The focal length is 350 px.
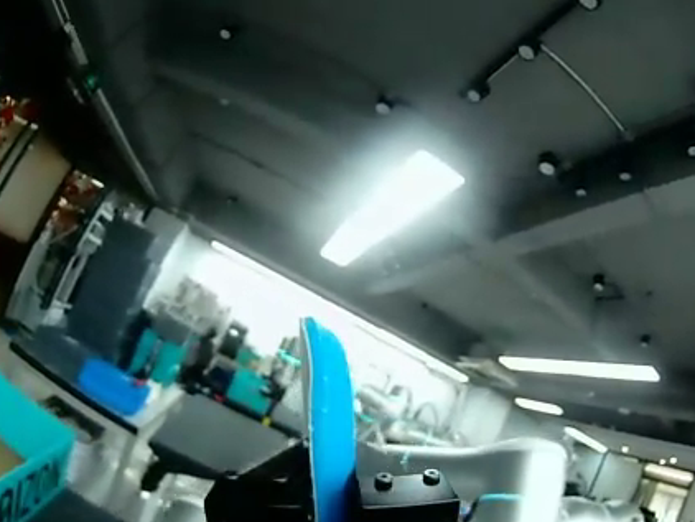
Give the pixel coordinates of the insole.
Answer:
[325, 476]

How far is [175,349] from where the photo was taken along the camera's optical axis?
1.871m

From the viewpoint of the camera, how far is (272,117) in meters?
2.803

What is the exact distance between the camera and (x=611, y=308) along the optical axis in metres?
2.641

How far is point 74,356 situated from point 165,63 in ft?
8.613

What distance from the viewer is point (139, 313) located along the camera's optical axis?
5.964ft

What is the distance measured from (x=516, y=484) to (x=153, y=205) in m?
5.201

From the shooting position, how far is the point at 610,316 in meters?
2.721

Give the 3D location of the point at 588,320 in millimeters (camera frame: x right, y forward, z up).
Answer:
(2341, 2748, -464)

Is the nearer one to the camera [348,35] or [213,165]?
[348,35]

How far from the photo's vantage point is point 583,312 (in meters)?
2.755

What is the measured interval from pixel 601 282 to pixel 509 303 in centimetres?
118.3

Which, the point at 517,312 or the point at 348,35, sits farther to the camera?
the point at 517,312

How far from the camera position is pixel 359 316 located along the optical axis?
4623 millimetres

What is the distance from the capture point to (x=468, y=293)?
3809mm

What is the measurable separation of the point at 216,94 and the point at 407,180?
1939 millimetres

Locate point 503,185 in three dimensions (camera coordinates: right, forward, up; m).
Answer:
(1.138, 2.354, 0.590)

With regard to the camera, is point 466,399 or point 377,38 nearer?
point 377,38
